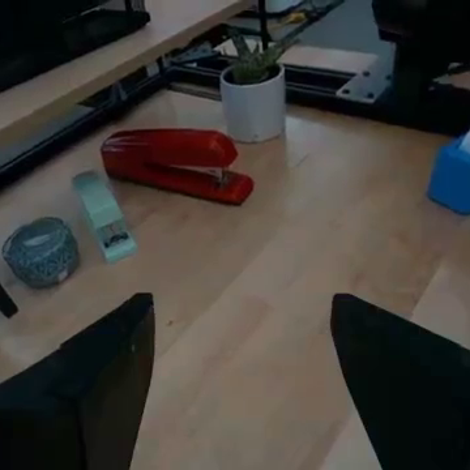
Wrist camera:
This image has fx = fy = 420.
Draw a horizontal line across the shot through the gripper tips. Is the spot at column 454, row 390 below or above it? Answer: below
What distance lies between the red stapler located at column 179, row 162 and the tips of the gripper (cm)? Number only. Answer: 33.9
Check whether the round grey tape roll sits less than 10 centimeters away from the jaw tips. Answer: nope
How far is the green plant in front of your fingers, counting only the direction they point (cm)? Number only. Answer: 39.7
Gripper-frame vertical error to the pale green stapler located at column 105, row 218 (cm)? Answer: 5.7 down
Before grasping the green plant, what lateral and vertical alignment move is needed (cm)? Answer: 4.5 to the right, 4.5 up
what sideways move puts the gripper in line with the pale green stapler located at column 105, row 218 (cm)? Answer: 10.0 to the left
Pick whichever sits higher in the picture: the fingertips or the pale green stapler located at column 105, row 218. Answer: the pale green stapler located at column 105, row 218
